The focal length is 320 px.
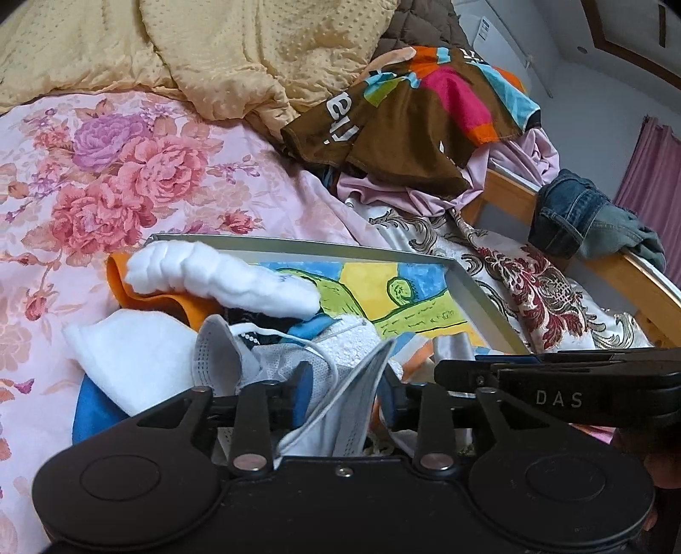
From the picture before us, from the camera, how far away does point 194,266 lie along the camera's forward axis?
0.517 ft

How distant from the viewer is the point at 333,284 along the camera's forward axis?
31.7cm

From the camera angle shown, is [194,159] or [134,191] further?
[194,159]

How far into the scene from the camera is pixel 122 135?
0.339 meters

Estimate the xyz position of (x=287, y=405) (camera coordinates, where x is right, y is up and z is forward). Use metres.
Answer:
(-0.017, -0.034, 0.092)

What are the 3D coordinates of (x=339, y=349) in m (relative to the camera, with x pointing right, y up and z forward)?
(-0.003, -0.032, 0.183)

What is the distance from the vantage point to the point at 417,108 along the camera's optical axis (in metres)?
0.446

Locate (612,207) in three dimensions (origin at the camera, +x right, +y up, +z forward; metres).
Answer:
(0.413, 0.133, 0.347)

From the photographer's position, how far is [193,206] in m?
0.359

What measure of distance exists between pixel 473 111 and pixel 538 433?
1.702 ft

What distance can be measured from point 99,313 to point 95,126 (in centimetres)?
33.1

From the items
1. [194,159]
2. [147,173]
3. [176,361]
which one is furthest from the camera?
[194,159]

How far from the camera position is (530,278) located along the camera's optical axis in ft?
1.126

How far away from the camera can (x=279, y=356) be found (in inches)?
5.73

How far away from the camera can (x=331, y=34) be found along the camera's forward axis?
1.643ft

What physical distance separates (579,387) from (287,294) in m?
0.147

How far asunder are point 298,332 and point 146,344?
8.6 cm

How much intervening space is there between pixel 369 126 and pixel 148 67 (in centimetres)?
40.8

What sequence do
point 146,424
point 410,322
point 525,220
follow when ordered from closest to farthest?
point 146,424, point 410,322, point 525,220

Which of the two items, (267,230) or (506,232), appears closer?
(267,230)

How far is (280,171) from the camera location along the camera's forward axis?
47.1 cm

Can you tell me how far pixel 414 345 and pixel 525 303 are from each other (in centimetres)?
17.0
